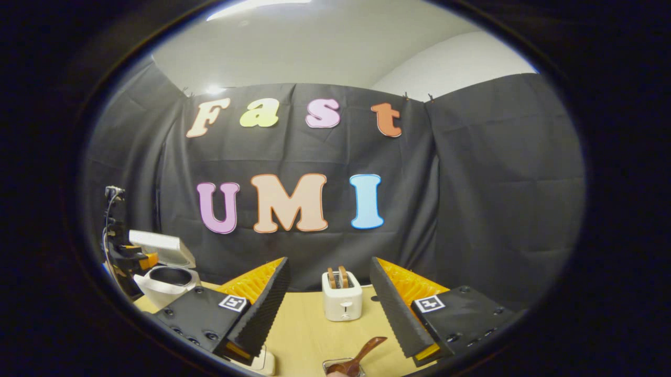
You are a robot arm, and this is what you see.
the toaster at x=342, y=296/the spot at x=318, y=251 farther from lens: the spot at x=318, y=251
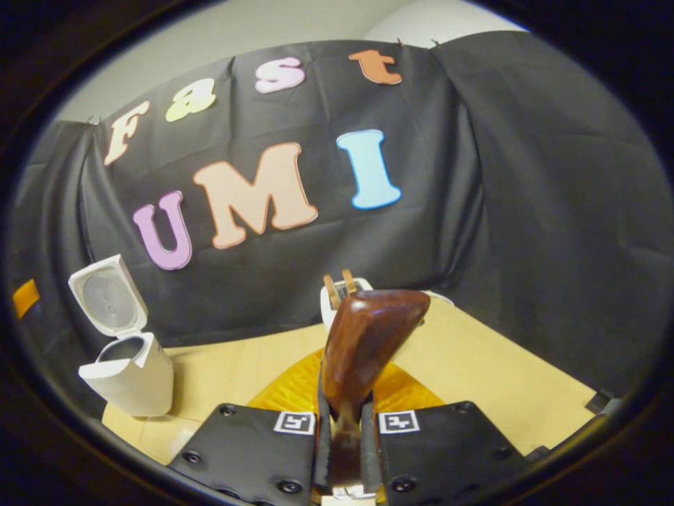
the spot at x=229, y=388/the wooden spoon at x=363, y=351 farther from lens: the spot at x=229, y=388
